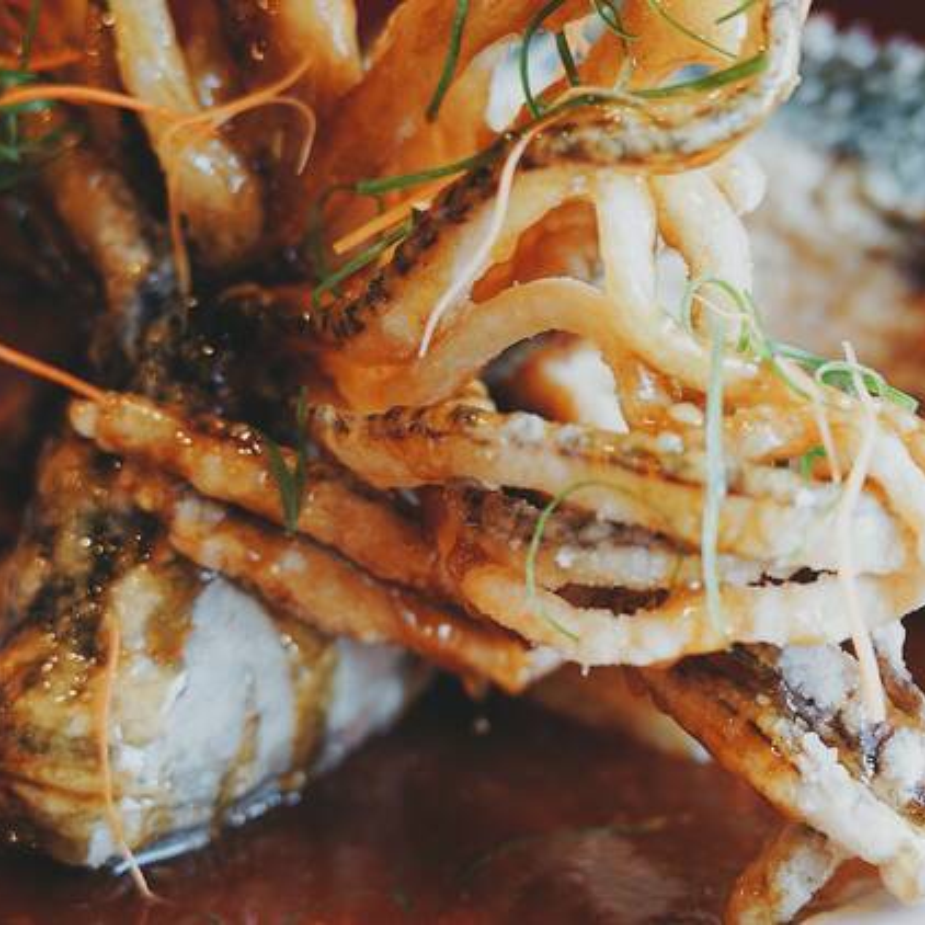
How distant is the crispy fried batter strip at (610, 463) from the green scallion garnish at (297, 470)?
6.3 centimetres
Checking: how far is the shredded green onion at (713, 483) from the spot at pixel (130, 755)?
10.8 centimetres
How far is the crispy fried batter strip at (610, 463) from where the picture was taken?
31.8 centimetres
